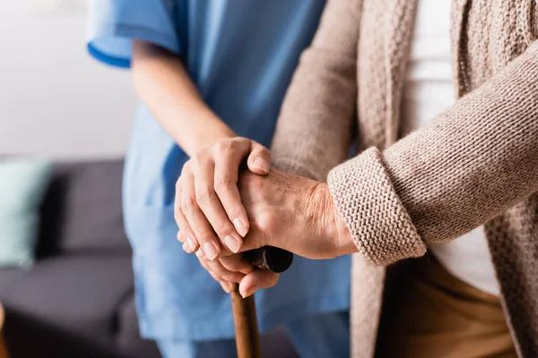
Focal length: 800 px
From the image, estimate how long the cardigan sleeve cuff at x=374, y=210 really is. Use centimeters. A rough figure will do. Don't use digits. Eleven centimetres
